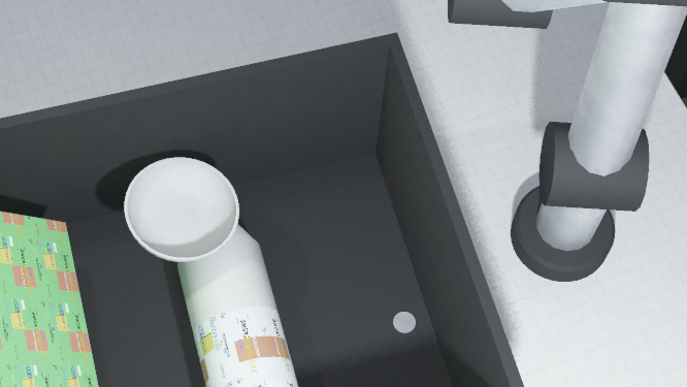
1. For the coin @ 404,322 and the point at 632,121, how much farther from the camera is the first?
0.19m
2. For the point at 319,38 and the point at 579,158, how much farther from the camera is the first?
0.30m
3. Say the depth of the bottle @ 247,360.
1.17m
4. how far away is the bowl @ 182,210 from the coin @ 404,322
0.26m
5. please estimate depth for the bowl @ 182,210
1.24m
